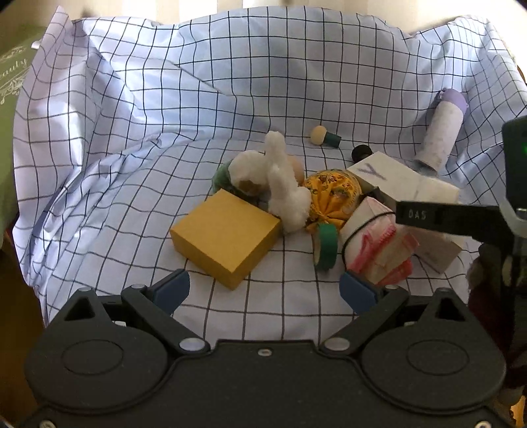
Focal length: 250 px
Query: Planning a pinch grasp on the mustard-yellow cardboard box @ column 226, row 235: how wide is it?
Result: 8.9 cm
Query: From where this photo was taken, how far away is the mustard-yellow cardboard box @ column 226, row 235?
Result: 23.6 cm
